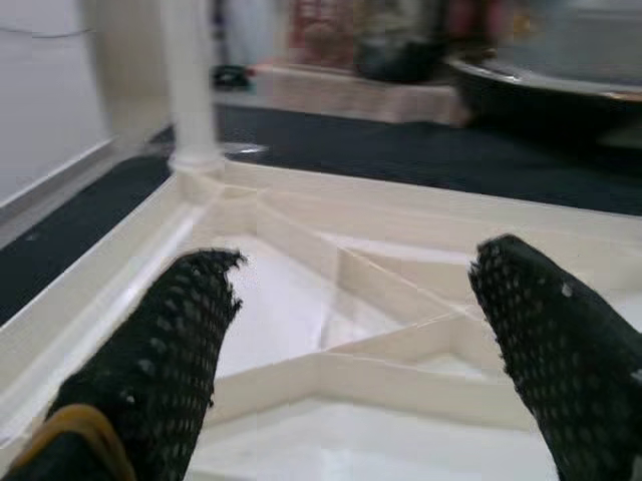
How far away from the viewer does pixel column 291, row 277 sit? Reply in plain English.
Roughly 27.1cm.
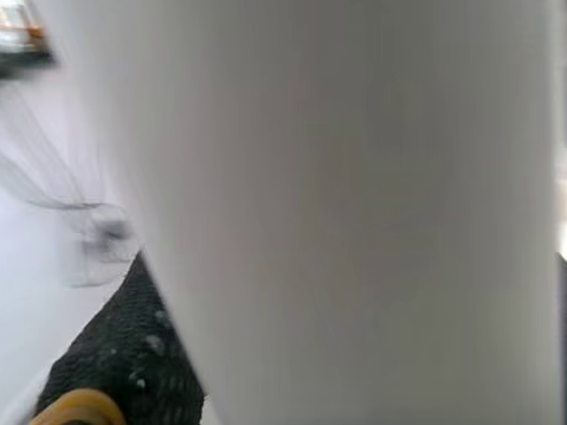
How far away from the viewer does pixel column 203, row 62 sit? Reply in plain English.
Roughly 5.0cm.
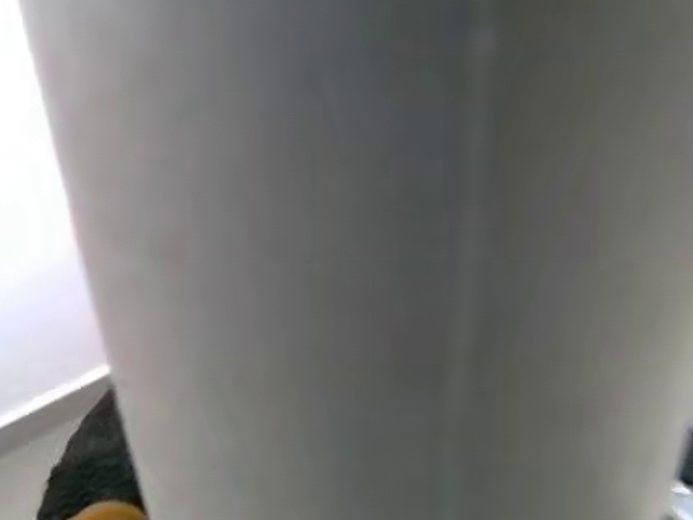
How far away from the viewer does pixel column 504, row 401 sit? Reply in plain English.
Roughly 5.3cm.
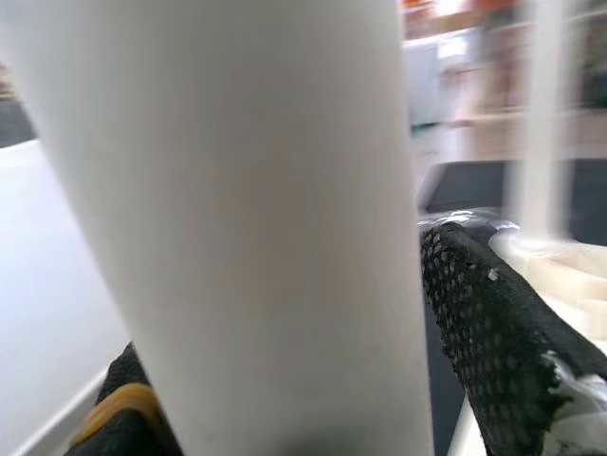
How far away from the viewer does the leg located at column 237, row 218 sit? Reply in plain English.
Roughly 5.6cm.
